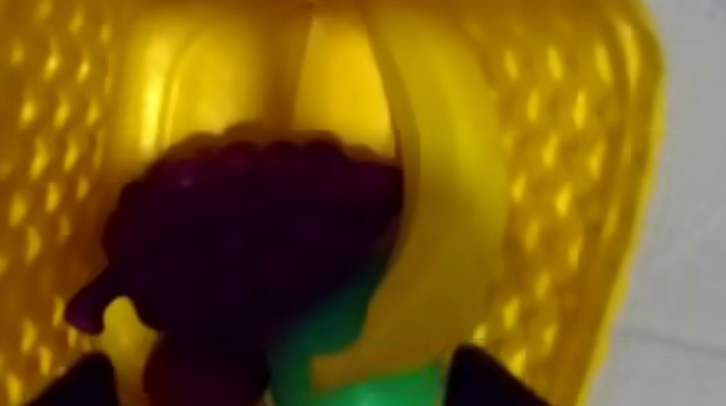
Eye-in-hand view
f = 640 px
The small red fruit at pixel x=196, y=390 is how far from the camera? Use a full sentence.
From the viewpoint of this photo, the small red fruit at pixel x=196, y=390 is 21.7 cm away.
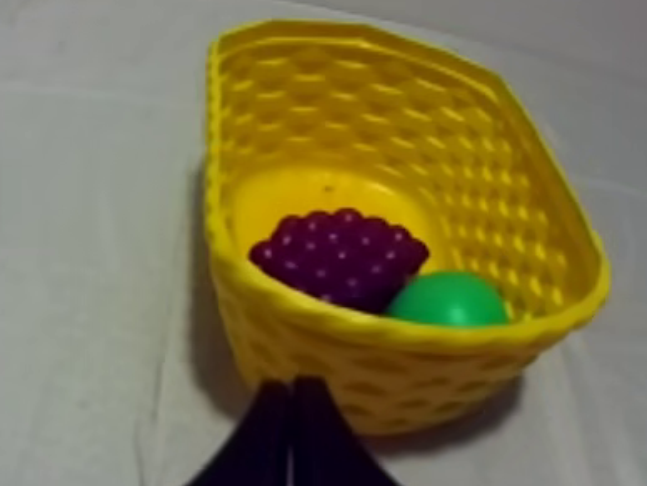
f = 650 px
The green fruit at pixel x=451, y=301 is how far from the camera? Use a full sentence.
From the viewpoint of this photo, the green fruit at pixel x=451, y=301 is 28.6 cm away.
